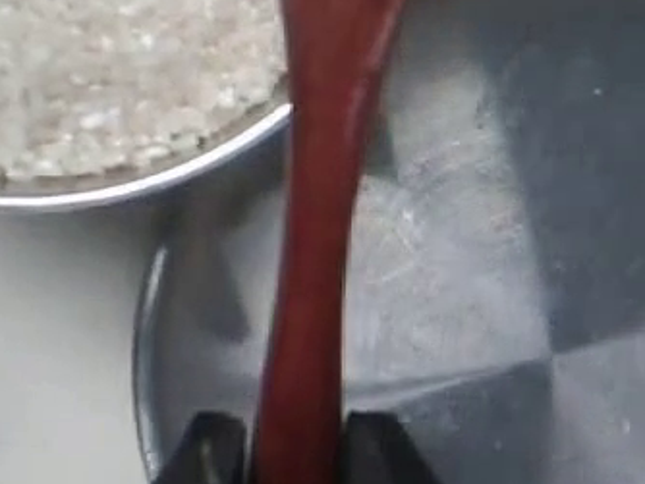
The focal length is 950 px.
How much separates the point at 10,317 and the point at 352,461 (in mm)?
140

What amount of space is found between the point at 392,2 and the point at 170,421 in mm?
146

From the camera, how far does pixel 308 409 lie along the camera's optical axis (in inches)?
4.05

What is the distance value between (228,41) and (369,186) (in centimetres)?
7.6

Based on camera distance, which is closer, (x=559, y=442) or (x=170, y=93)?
(x=170, y=93)

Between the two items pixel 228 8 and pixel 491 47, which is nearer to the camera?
pixel 228 8

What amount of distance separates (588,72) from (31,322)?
14.2 centimetres

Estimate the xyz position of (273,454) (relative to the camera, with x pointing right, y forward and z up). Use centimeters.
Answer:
(-0.5, 10.4, -2.3)

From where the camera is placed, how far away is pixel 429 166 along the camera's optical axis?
8.86 inches

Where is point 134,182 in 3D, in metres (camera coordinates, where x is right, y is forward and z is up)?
(-0.031, 0.155, 0.010)

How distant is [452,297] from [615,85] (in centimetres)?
6.2

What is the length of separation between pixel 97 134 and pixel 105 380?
0.291 feet

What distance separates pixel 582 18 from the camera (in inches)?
8.48

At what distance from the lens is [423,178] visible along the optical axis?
0.23 meters

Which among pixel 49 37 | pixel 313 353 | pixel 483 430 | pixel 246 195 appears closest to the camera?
pixel 313 353

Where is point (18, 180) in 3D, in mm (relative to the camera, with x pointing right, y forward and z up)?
(-51, 158, 10)

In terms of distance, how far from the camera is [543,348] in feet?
0.78

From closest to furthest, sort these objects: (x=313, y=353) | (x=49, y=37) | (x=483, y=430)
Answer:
(x=313, y=353) → (x=49, y=37) → (x=483, y=430)

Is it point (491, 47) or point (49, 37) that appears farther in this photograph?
point (491, 47)

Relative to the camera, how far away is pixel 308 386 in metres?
0.10

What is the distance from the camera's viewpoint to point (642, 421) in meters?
0.24

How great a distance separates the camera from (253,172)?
21.6 cm

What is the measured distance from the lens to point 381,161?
0.22m
